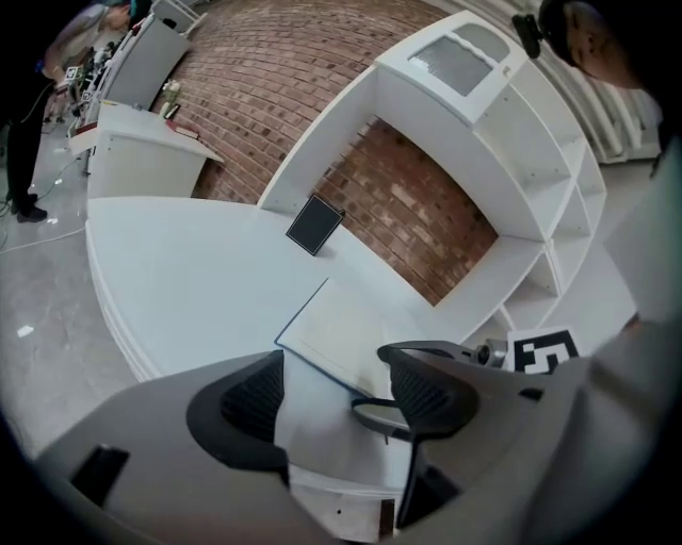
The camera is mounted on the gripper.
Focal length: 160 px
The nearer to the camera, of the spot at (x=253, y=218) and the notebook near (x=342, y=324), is the notebook near (x=342, y=324).
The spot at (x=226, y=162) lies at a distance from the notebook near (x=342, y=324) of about 99.0 centimeters.
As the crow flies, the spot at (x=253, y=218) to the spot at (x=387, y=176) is 53.7 centimeters.
